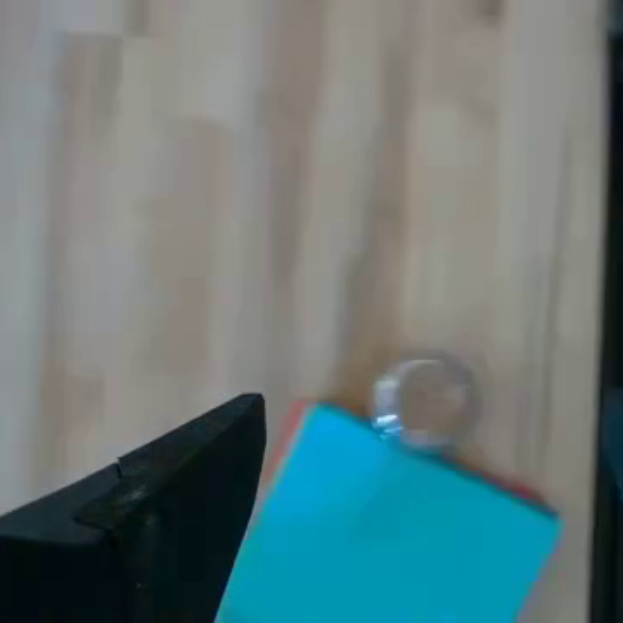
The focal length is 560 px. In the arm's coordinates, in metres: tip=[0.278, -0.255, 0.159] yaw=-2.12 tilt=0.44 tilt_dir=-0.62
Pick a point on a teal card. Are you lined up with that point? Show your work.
Teal card: pixel (398, 530)
Where the gripper would land: (386, 386)
Gap right in the image ~ 0.005 m
Gap up in the image ~ -0.066 m
Image right, in the arm's axes = (cos(yaw), sin(yaw)) = (cos(-2.12), sin(-2.12)) = (-0.522, -0.853)
Image up, in the arm's axes = (-sin(yaw), cos(yaw)) = (0.853, -0.522)
Move = gap right * image right + gap up * image up = 0.005 * (-0.522, -0.853) + (-0.066) * (0.853, -0.522) = (-0.059, 0.030) m
New position = tip + move = (0.278, -0.255) + (-0.059, 0.030) = (0.219, -0.225) m
Distance to move = sqrt((-0.059)**2 + 0.030**2) = 0.066 m
Lined up (within 0.02 m)? 0.066 >= 0.02, so no
